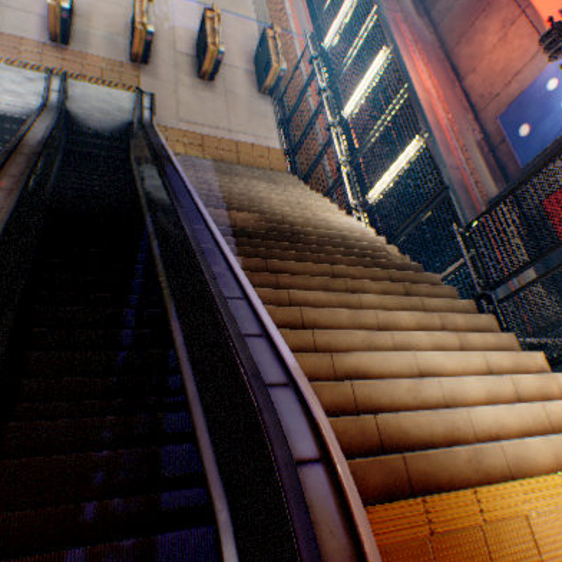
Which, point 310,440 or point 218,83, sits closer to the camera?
point 310,440

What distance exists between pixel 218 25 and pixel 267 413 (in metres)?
14.4

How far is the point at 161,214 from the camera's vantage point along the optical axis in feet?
21.1

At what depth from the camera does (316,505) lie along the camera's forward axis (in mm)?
2259

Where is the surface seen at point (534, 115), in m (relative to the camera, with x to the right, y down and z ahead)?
(9.13, -5.97, 16.09)

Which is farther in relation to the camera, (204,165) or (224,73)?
(224,73)

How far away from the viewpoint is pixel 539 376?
5.14 metres

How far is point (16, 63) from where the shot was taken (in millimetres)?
11723

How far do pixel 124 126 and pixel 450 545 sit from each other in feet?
38.8

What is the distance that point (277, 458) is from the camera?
2321 mm

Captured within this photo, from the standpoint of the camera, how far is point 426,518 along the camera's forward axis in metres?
3.28

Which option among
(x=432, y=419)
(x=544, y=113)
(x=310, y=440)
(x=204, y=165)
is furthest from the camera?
(x=544, y=113)

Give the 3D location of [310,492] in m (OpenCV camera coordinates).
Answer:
(0.15, 1.05, 2.30)

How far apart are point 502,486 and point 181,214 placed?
4.07 meters

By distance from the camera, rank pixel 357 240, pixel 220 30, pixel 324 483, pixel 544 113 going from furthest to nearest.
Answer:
1. pixel 544 113
2. pixel 220 30
3. pixel 357 240
4. pixel 324 483

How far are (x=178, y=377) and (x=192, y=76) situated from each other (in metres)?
12.1

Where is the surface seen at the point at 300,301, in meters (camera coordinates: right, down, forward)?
(0.25, 0.25, 5.58)

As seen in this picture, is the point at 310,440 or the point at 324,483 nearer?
the point at 324,483

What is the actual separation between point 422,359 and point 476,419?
892 mm

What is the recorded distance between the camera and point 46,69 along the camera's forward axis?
39.4 ft

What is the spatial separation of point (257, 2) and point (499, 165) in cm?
1156

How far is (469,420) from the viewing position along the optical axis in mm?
4162

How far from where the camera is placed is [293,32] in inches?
691
